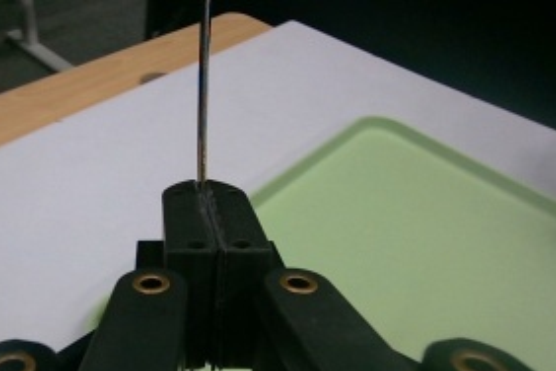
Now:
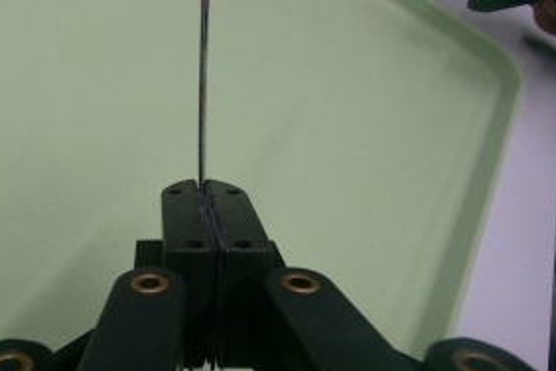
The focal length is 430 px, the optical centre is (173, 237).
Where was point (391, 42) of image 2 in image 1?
[542, 246]
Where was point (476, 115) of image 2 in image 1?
out of view
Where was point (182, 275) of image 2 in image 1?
on the gripper
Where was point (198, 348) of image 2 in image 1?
on the gripper
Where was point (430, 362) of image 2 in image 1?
on the gripper
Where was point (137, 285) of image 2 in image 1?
on the gripper
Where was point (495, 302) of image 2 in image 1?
out of view
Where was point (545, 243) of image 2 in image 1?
out of view
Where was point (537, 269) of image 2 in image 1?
out of view
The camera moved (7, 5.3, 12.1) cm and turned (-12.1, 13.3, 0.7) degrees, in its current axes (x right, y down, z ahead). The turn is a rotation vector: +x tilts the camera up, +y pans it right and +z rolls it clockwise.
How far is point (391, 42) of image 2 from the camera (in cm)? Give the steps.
Match in image 1: (542, 246)
Lens distortion: small
Without the rotation = (542, 246) rotated by (12.1, -13.3, -0.7) degrees = (399, 156)
Parallax in y = 156 − 42 = 114 px
Pixels from centre = 156 − 237 = -81 px
Depth = (focal length × move down − pixels from centre × move ahead) ÷ parallax = (430 × 5.3 − (-81) × 12.1) ÷ 114 = (2279 − (-980.1)) ÷ 114 = 3259.1 ÷ 114 = 28.6 cm
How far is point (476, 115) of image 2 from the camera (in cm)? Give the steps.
Match in image 1: out of view, so can't triangulate
Estimated depth ≈ 26.0 cm
